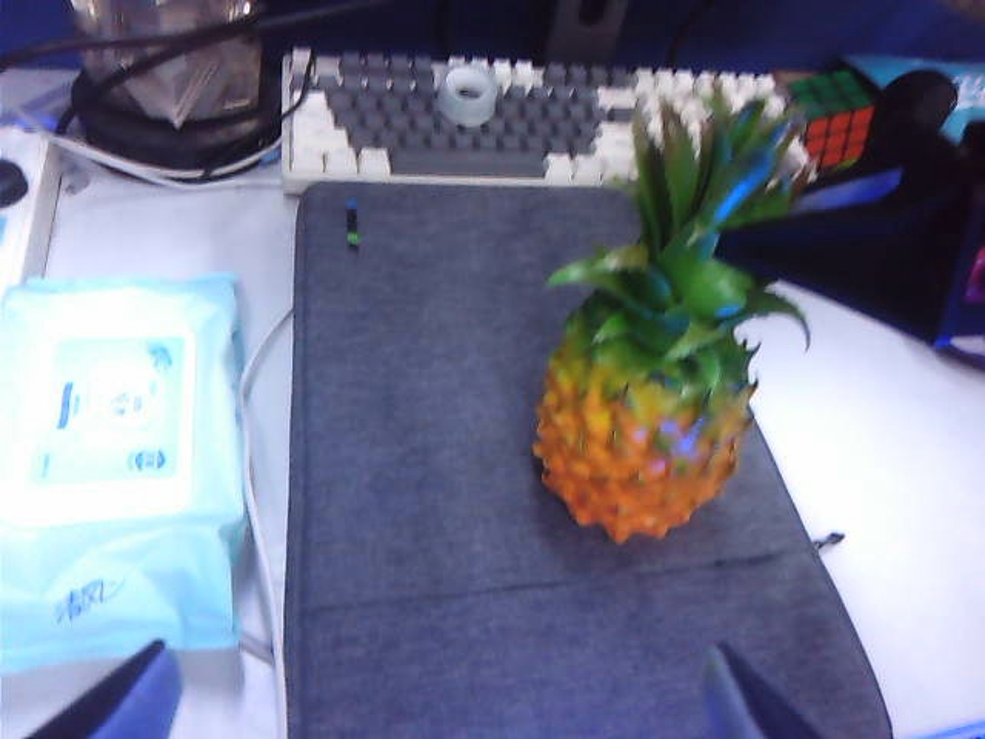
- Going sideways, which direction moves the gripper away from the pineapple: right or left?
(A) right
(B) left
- B
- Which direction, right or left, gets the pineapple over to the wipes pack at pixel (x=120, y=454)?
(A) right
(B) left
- B
